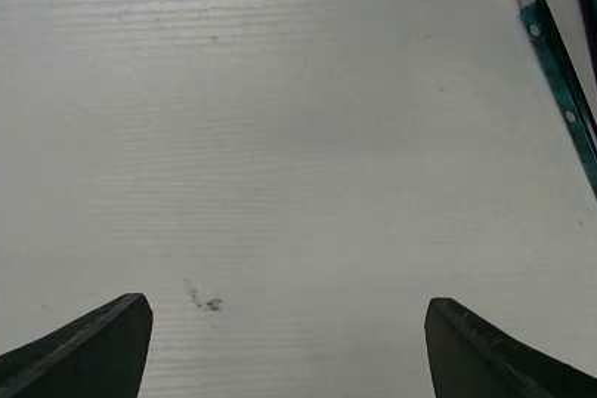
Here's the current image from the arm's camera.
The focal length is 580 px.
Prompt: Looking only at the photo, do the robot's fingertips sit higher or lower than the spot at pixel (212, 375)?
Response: In the photo, the robot's fingertips appear higher than the spot at pixel (212, 375).

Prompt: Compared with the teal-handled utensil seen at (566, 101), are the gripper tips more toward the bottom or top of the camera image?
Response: The gripper tips are closer to the bottom edge than the teal-handled utensil seen at (566, 101).

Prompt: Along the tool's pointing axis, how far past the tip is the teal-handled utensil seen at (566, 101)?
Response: About 6.1 inches, forward only.

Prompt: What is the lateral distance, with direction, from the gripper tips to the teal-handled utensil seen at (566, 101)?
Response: 5.2 inches right.

